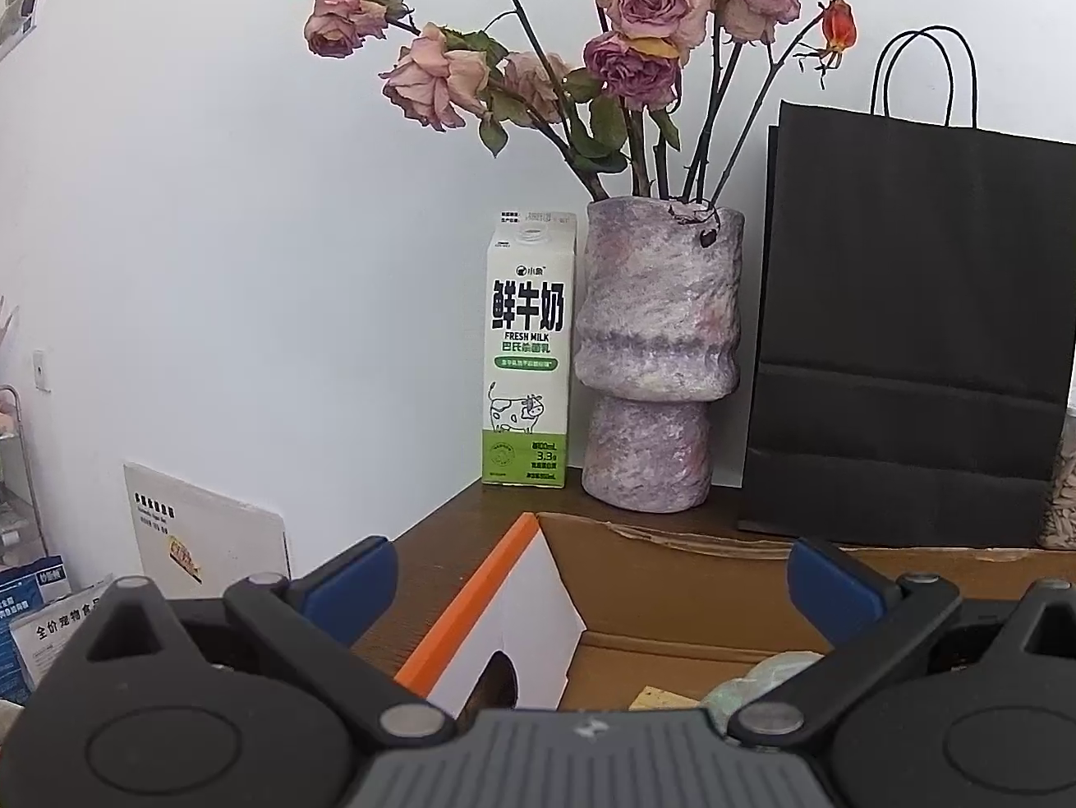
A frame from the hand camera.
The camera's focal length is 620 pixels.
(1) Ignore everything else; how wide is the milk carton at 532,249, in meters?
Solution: 0.070 meters
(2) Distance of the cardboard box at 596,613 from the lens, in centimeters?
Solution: 29.2 centimeters
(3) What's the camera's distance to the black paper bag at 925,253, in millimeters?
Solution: 393 millimeters
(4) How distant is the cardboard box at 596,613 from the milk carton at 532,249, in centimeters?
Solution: 30.1 centimeters
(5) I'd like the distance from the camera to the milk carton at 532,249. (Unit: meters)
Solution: 0.485 meters
